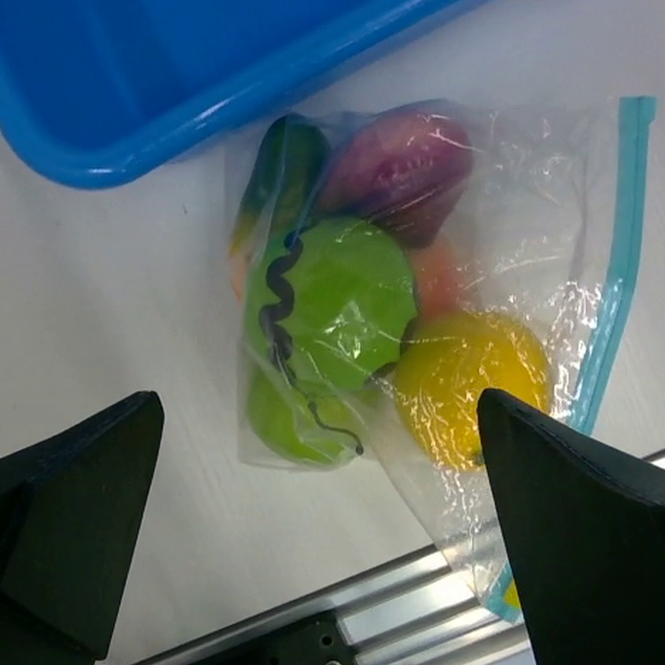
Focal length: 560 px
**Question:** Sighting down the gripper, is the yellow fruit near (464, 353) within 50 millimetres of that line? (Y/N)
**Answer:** N

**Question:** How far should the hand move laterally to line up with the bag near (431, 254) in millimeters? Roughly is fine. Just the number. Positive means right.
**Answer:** 56

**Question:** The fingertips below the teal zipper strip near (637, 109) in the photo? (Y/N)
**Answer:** Y

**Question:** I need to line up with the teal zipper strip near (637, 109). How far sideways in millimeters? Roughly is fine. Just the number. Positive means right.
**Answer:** 149

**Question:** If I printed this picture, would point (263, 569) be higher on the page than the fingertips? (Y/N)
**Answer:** N

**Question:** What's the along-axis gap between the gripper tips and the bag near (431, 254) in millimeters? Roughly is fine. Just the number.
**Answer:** 127

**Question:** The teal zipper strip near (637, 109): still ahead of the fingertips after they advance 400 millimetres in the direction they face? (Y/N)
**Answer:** N

